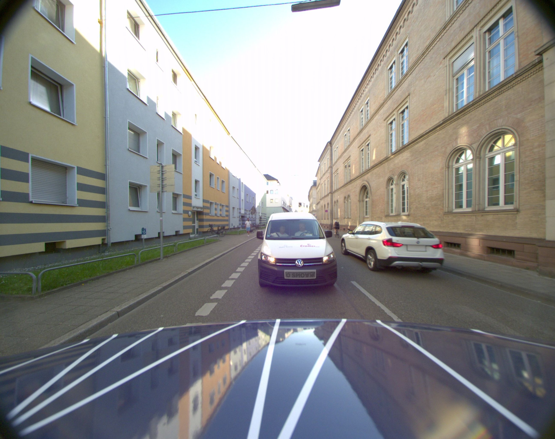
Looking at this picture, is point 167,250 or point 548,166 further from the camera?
point 167,250

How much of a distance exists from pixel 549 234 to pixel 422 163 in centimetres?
628

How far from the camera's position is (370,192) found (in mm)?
16636

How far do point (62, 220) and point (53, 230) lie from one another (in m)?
0.39

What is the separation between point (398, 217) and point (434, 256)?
880 centimetres

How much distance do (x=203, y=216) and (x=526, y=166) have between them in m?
17.8

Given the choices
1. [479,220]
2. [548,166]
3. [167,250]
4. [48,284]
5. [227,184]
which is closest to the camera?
[48,284]

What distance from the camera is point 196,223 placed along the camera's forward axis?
54.0 ft

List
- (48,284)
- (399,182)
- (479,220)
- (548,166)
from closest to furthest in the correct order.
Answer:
(48,284) < (548,166) < (479,220) < (399,182)

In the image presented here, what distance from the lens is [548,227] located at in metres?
4.97

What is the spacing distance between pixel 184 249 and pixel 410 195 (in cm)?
1280

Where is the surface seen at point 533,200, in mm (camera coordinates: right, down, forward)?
(7335, -613, 5607)

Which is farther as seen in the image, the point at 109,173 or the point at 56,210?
the point at 109,173

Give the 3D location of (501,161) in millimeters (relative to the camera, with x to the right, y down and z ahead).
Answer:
(7587, -2048, 6635)

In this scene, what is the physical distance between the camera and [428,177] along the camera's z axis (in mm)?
9752

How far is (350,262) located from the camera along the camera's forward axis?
7.80 m

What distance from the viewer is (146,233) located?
10.0 m

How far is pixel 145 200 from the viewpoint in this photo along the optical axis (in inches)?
398

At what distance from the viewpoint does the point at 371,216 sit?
16.5m

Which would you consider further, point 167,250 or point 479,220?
point 167,250

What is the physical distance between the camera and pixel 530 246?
5.63 metres

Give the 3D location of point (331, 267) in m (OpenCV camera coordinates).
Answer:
(1.10, 0.95, 4.06)

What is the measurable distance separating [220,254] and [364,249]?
21.1 feet
